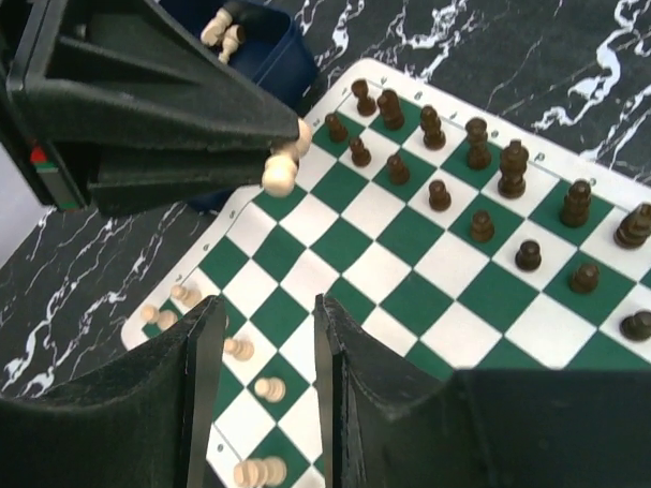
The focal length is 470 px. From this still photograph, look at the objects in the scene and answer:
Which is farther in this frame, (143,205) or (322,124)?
(322,124)

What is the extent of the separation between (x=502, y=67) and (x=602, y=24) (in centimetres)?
7.4

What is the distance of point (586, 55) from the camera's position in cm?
35.9

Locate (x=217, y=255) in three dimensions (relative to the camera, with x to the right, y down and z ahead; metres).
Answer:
(-0.094, 0.010, 0.397)

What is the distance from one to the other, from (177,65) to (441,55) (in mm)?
299

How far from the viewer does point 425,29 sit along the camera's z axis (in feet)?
1.37

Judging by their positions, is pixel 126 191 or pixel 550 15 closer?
pixel 126 191

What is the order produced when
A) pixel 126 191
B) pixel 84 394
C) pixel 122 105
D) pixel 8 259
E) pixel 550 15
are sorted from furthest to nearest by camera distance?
pixel 8 259
pixel 550 15
pixel 126 191
pixel 122 105
pixel 84 394

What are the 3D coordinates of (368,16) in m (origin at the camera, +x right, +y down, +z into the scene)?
(0.040, -0.215, 0.445)

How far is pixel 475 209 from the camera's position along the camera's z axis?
339mm

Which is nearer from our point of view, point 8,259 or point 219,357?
point 219,357

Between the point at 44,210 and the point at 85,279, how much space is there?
0.403ft

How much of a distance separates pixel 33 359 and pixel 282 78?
1.160 ft

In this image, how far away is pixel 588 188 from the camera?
0.28 m

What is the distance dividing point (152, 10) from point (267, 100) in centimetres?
5.4

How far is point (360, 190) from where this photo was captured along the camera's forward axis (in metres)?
0.38

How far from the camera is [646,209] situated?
27.0cm

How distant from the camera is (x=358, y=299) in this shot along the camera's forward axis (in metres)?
0.34

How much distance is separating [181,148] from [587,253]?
26.4cm

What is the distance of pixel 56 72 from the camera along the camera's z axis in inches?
5.31

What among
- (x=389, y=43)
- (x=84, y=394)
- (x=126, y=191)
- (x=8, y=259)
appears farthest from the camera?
(x=8, y=259)

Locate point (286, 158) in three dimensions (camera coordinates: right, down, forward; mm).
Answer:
(-13, -29, 158)

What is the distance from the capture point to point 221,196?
409mm
